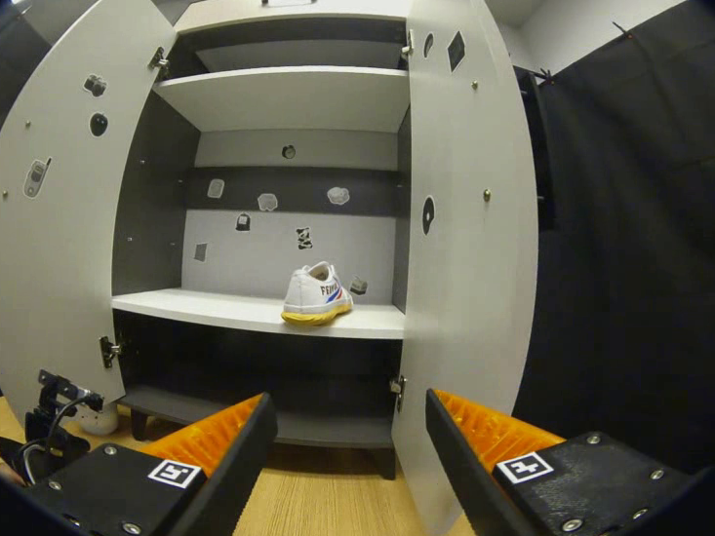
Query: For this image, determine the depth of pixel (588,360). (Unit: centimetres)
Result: Estimated at 66.7 centimetres.
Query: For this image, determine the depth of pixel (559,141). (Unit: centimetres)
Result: Estimated at 82.6 centimetres.
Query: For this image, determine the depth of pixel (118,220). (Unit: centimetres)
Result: Estimated at 40.8 centimetres.
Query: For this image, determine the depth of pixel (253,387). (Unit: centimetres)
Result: Estimated at 55.5 centimetres.
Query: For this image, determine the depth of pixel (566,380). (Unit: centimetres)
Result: Estimated at 72.1 centimetres.
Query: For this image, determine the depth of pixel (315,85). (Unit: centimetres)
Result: Estimated at 46.6 centimetres.
